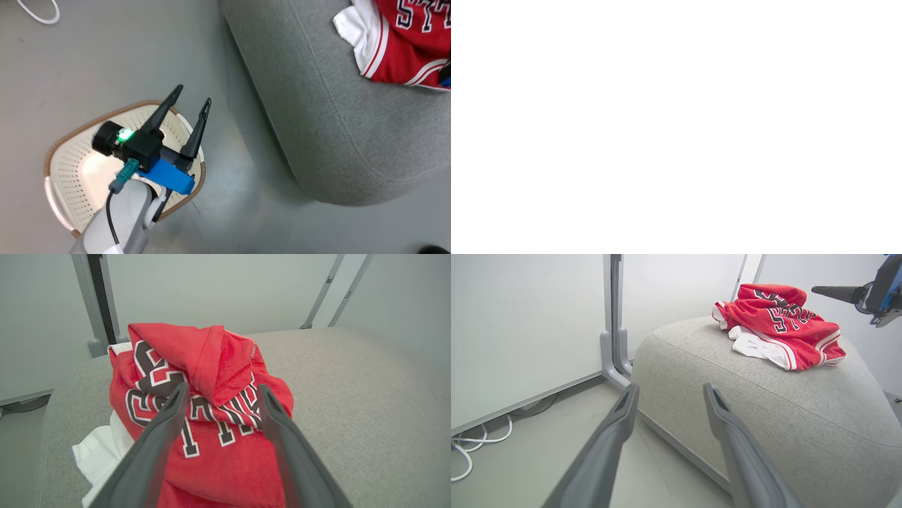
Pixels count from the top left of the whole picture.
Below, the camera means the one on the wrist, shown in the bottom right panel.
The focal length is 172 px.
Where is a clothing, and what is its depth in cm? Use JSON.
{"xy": [782, 324], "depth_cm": 34.1}
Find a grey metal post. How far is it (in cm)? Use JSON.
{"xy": [613, 324], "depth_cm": 64.9}
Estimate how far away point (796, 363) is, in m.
0.296
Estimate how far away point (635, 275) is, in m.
0.612
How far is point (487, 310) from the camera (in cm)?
35.0
